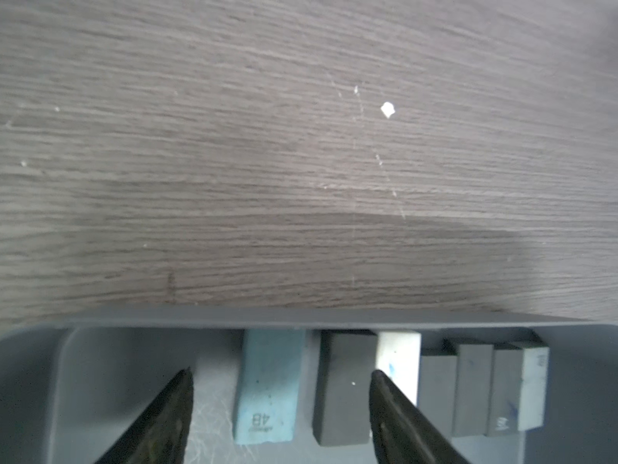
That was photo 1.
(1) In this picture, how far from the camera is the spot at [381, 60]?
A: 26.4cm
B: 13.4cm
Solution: B
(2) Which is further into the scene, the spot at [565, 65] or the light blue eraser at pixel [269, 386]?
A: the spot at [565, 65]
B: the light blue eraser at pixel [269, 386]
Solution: A
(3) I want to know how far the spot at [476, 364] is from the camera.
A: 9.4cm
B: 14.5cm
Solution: B
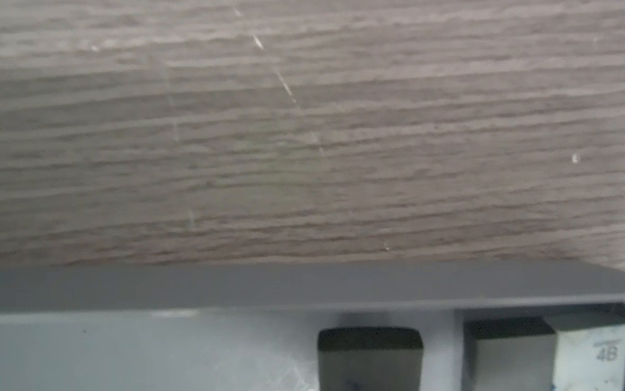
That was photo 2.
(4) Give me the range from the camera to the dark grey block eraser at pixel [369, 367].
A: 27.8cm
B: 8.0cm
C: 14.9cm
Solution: B
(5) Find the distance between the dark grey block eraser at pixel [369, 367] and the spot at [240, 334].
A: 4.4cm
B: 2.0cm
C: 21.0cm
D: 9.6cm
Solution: A
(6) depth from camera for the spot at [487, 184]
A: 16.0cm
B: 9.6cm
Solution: B
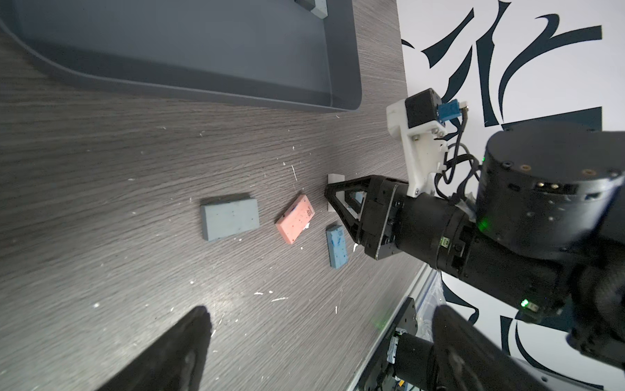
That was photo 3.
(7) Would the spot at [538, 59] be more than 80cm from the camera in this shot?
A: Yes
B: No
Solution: B
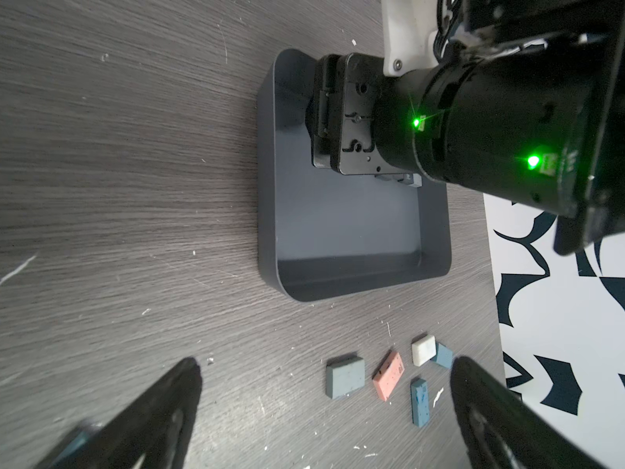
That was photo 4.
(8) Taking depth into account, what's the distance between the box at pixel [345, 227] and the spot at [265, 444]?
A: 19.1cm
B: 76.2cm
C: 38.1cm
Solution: A
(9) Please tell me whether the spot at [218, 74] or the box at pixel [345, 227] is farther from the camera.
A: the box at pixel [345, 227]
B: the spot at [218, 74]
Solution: A
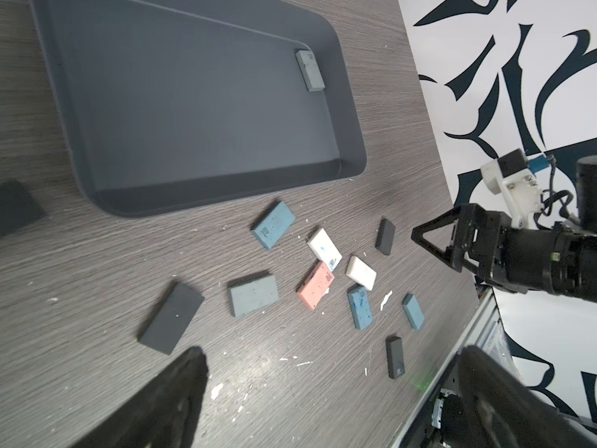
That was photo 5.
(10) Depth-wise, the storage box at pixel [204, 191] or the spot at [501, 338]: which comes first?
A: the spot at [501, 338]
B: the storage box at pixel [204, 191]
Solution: B
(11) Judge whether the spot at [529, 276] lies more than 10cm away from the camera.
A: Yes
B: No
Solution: A
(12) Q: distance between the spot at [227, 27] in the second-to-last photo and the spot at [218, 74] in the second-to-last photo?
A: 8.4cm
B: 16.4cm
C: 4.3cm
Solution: C
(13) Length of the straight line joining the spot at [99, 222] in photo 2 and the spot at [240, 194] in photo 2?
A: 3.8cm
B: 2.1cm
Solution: A
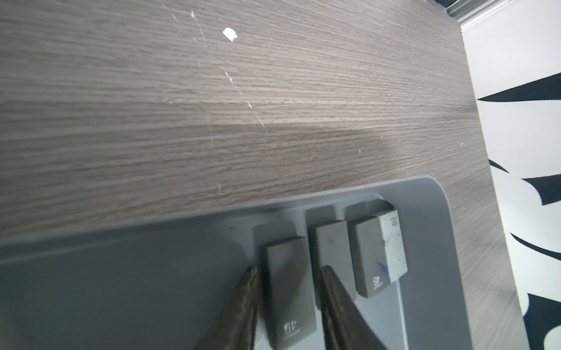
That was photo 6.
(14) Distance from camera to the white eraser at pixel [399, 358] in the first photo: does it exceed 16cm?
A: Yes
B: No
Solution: B
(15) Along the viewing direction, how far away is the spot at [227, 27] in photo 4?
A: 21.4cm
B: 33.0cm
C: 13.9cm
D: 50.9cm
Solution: A
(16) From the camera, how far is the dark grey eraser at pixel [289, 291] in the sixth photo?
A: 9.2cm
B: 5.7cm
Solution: A
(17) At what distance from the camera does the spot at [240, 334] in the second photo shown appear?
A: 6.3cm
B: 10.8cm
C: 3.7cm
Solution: B
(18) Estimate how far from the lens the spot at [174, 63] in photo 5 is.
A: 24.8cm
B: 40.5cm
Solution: A
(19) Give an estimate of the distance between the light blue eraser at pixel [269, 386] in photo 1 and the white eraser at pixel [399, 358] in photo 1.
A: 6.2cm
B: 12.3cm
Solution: A
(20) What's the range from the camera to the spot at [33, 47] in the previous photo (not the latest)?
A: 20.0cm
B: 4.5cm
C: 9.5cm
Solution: A
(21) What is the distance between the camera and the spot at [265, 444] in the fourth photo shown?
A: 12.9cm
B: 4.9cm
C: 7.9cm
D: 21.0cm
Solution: D
